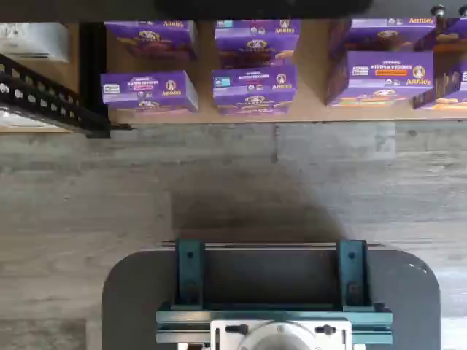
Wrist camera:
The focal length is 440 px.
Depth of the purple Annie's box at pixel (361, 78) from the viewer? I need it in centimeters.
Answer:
Somewhere near 73.2 cm.
